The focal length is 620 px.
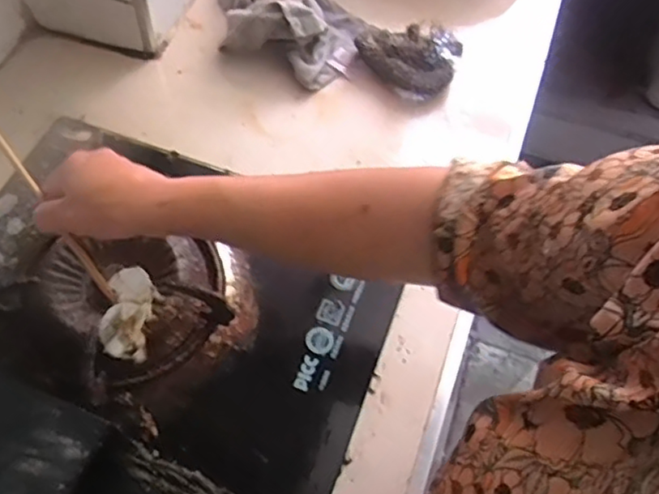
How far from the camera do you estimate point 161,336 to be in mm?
515

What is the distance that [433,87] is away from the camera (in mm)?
705

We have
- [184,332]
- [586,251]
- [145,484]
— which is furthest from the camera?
[184,332]

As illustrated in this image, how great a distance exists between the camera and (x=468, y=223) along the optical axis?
1.175ft

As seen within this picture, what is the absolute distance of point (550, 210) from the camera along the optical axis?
1.022 ft

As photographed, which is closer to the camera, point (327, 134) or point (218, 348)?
point (218, 348)

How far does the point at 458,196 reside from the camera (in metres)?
0.372

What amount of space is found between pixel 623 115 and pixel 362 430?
1.415m

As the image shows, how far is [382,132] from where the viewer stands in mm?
690

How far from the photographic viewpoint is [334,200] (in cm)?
39.6

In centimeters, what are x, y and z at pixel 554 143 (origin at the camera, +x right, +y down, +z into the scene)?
(61.3, -28.5, 175.5)

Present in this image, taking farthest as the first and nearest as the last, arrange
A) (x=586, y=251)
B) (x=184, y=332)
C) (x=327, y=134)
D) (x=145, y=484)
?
1. (x=327, y=134)
2. (x=184, y=332)
3. (x=145, y=484)
4. (x=586, y=251)

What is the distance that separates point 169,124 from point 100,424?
1.207 feet

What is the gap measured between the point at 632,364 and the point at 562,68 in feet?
4.960

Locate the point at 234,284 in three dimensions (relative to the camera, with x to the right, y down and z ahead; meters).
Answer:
(-0.088, 0.034, 0.563)

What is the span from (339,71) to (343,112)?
0.197ft

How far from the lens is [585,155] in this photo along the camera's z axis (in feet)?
5.841

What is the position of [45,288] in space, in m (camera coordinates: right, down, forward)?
(-0.241, 0.035, 0.510)

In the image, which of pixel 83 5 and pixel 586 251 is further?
pixel 83 5

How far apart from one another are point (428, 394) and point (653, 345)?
328mm

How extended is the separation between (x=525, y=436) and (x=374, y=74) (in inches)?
20.45

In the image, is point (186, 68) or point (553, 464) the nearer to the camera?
point (553, 464)

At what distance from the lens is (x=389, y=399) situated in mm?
533
